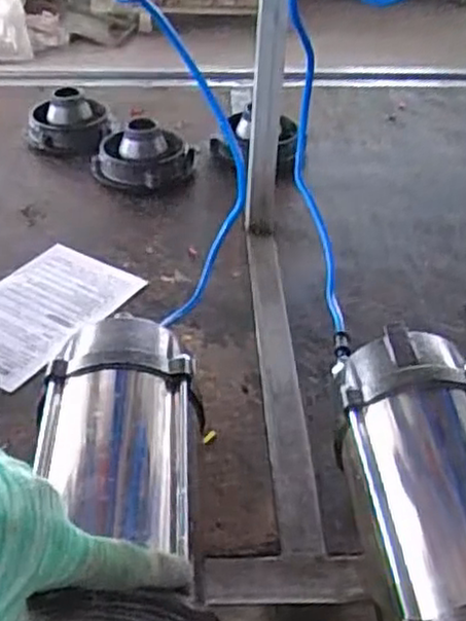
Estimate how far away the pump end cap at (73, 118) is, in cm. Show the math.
Edges: (27, 123), (110, 123)
Actual size: about 12.4 cm
Apparent size = 110 - 27 = 83 px
Focal length: about 730 px
Distance from the camera = focal length * actual size / apparent size = 730 * 12.4 / 83 = 109.1 cm
